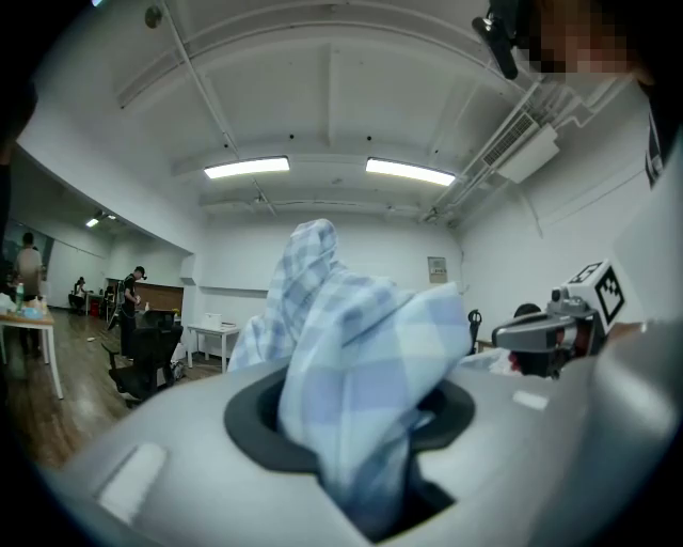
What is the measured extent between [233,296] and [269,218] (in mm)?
1690

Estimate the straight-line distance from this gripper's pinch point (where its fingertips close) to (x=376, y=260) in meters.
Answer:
2.90

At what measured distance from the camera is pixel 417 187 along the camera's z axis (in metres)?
2.57

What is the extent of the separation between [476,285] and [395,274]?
1.64m

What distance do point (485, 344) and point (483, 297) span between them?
1373 millimetres

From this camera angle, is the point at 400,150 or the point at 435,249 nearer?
the point at 400,150

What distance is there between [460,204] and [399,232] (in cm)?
150.6

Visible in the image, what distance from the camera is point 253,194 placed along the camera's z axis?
2593 mm

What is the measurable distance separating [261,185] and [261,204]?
369 mm

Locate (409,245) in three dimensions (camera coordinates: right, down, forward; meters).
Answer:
(1.259, -0.544, 3.028)

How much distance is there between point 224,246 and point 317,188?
218.2cm

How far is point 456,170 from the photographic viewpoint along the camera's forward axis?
202.5 cm

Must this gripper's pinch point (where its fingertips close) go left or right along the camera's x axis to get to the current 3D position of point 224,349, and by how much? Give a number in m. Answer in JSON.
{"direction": "left", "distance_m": 1.878}

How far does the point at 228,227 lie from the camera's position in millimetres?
2864

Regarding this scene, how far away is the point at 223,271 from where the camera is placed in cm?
271.7

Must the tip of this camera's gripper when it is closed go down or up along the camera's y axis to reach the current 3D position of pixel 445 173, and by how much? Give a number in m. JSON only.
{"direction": "up", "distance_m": 1.303}

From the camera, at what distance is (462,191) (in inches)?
87.23

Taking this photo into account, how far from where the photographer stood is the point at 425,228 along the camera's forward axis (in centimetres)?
312.2

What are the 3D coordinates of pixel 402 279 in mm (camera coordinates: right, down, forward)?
(1073, 125, 2907)

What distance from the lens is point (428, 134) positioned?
1.63 m

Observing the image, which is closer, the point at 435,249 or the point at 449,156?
the point at 449,156

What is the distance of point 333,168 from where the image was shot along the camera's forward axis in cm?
225.3

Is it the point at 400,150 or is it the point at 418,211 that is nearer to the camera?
the point at 400,150

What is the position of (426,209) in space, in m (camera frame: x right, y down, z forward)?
(1.524, -1.186, 2.738)

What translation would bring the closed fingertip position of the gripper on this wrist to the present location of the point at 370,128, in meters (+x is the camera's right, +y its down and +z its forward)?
(0.322, -1.932, 1.559)
